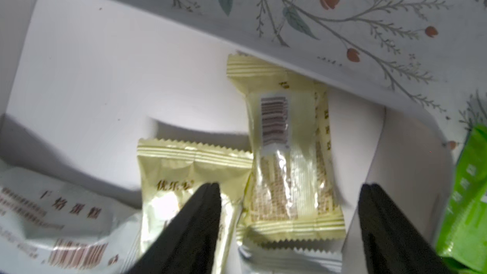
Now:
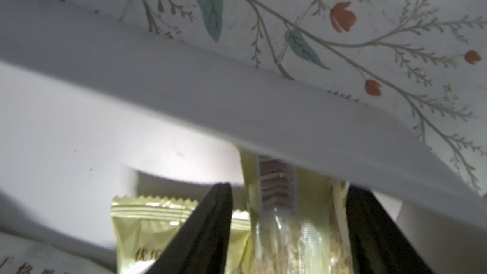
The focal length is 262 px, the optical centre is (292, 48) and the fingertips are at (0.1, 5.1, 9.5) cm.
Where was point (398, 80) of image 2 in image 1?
[373, 49]
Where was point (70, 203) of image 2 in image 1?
[100, 149]
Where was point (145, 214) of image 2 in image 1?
[165, 154]
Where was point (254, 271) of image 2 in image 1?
[255, 196]
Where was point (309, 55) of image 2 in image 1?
[302, 28]
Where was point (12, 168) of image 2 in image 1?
[49, 119]
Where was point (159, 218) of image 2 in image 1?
[177, 157]
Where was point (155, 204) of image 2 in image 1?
[173, 146]
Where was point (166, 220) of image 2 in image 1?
[182, 159]
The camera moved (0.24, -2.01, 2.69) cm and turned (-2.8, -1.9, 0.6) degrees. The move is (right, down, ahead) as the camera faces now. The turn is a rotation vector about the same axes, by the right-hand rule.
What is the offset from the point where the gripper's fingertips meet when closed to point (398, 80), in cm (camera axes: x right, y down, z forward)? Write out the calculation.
Match in image 1: (373, 49)
Lens distortion: small
Corrected for the turn = (373, 49) rotated by (2.8, 1.9, -0.6) degrees = (383, 35)
Parallax in y = 35 - 80 = -45 px
Pixels from centre = 35 - 48 = -13 px
Depth = (focal length * move down - pixels from centre * move ahead) / parallax = (262 * (-2.01) - (-13) * 2.69) / (-45) = (-526.62 - (-34.97)) / (-45) = -491.65 / (-45) = 10.9 cm
Right of the camera = (x - centre x) * depth / focal length = (398 - 292) * 10.9 / 262 = 4.4 cm
Down from the camera = (y - centre y) * depth / focal length = (80 - 48) * 10.9 / 262 = 1.3 cm
Offset = (right, down, depth) - fingertips = (4.4, 1.3, 10.9) - (0.1, 5.1, 9.5) = (4.3, -3.8, 1.4) cm
Between the fingers? no
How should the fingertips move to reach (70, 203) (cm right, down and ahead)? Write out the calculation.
Match in image 1: (100, 149)
Lens distortion: small
Corrected for the turn = (100, 149) rotated by (2.8, 1.9, -0.6) degrees = (117, 134)
Parallax in y = 134 - 203 = -69 px
Pixels from centre = 134 - 48 = 86 px
Depth = (focal length * move down - pixels from centre * move ahead) / parallax = (262 * (-2.01) - 86 * 2.69) / (-69) = (-526.62 - 231.34) / (-69) = -757.96 / (-69) = 11.0 cm
Right of the camera ≈ -9.4 cm
Down from the camera ≈ 6.1 cm
Offset = (right, down, depth) - fingertips = (-9.4, 6.1, 11.0) - (0.1, 5.1, 9.5) = (-9.5, 1.0, 1.5) cm
Between the fingers? no
